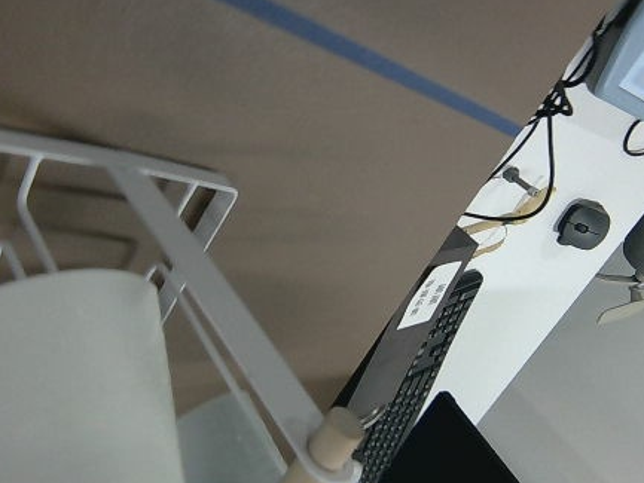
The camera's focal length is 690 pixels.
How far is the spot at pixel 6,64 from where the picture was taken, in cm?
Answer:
25.9 centimetres.
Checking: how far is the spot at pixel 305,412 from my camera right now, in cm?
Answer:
22.9 centimetres.
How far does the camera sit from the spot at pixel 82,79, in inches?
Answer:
11.0 inches.
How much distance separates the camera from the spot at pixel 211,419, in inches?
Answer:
12.2 inches.
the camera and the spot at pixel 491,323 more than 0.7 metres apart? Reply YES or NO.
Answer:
YES.
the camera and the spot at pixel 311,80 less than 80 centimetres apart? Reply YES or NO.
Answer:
YES.
